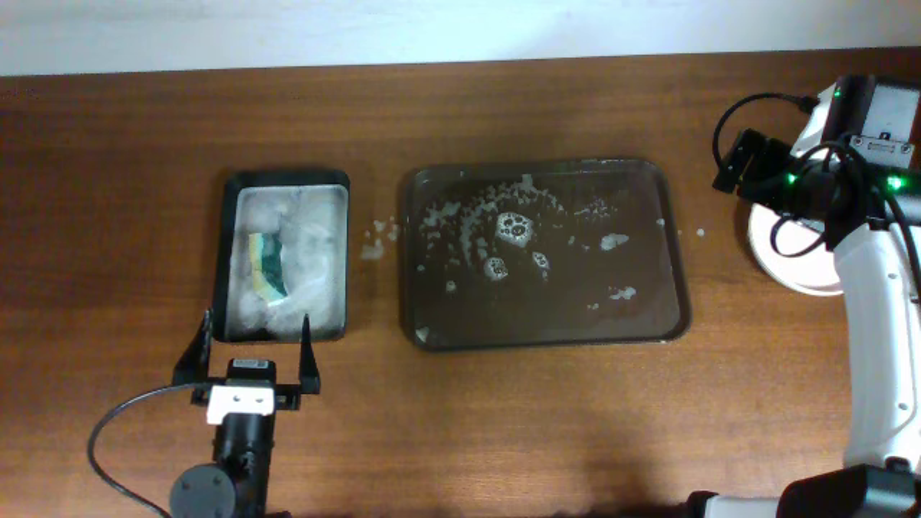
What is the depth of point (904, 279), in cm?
45.6
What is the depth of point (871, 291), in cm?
46.7
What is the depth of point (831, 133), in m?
0.570
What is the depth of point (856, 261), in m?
0.485
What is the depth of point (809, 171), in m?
0.604
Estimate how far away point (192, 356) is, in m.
0.662
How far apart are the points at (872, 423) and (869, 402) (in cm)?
1.7
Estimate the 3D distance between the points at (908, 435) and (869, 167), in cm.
20.3
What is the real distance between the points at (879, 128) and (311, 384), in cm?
57.3
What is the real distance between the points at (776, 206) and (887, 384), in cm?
27.9
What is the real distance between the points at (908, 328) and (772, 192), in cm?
25.4
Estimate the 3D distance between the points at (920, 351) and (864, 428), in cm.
6.2
